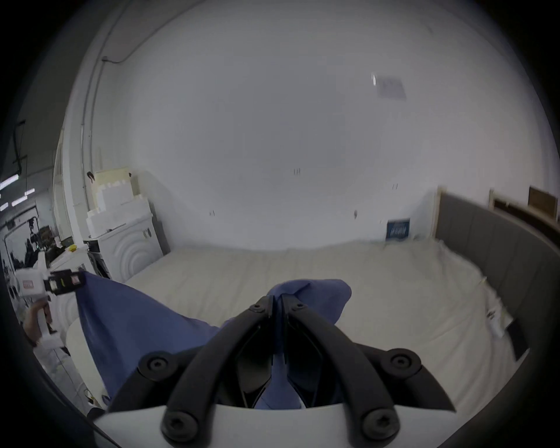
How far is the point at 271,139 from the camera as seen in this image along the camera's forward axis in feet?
3.051

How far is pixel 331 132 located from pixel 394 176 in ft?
1.549

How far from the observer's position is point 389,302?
0.485 metres

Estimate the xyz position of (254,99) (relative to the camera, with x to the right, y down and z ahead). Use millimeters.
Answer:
(-164, -798, 857)

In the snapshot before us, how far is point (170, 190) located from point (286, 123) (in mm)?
1054

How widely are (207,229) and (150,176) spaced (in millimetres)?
795

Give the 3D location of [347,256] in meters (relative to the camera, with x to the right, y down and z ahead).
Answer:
(0.373, 0.177, 0.857)

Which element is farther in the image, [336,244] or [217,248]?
[217,248]

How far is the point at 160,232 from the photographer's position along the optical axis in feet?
4.415

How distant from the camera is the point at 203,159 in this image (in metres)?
1.050

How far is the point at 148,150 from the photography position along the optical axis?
111.4cm

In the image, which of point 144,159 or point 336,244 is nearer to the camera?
point 336,244

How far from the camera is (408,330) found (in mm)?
346

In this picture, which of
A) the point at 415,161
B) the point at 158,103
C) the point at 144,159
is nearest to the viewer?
the point at 415,161

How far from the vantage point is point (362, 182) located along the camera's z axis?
2.975ft

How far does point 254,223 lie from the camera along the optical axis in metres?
1.121

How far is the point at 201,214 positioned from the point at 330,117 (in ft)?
3.687

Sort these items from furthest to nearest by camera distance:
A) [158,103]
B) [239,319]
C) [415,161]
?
[158,103] > [415,161] > [239,319]

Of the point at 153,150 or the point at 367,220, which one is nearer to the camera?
the point at 367,220

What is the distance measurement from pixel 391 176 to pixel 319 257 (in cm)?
67.3

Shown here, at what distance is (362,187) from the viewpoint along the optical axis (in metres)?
0.916

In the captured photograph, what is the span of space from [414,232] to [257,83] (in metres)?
1.462

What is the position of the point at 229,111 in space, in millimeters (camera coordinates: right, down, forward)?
(-339, -750, 910)
